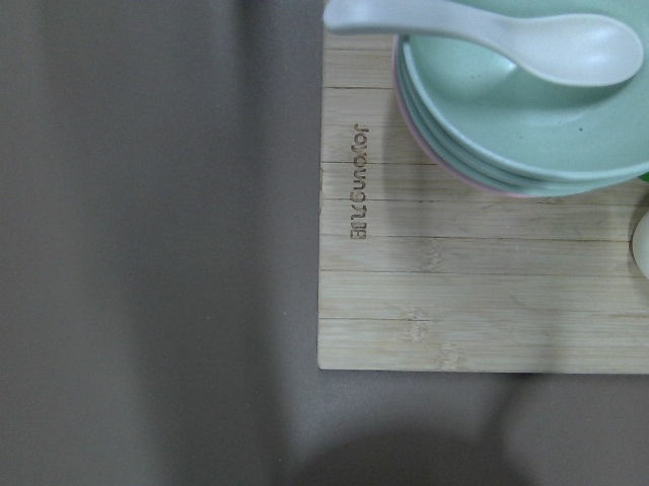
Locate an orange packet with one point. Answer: There isn't an orange packet in this view.
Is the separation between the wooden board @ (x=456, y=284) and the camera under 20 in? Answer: yes
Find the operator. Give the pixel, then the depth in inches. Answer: I can't spot any operator.
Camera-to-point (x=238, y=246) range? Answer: That's 12.2 in.
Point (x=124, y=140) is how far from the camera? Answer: Point (x=124, y=140) sits about 12.0 in away.
